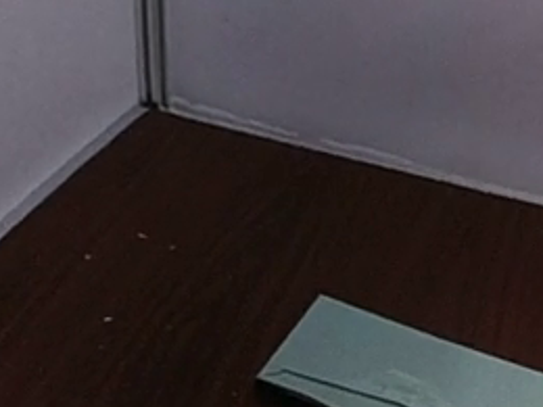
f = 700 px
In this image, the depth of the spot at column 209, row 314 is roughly six hundred one millimetres.
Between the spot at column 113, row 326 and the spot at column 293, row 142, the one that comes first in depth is the spot at column 113, row 326.
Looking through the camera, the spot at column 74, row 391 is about five hundred thirty-one millimetres away.
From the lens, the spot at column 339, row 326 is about five hundred ninety millimetres away.
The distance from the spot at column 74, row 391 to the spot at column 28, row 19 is three hundred sixty-nine millimetres.
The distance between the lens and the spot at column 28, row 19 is six hundred seventy-eight millimetres.
